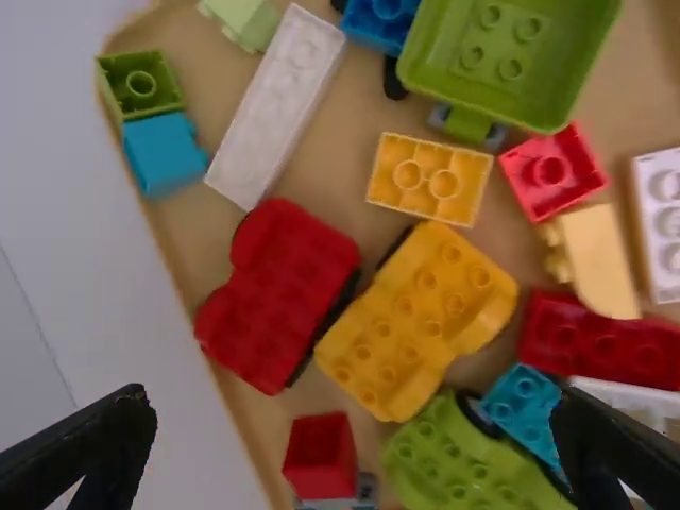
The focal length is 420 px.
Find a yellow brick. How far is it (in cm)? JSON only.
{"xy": [429, 179], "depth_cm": 18.2}
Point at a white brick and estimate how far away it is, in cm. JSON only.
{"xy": [277, 107], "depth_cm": 20.1}
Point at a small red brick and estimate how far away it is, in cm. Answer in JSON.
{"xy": [553, 172], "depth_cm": 17.4}
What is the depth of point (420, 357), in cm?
19.3
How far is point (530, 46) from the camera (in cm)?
16.7
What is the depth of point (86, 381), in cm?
28.4
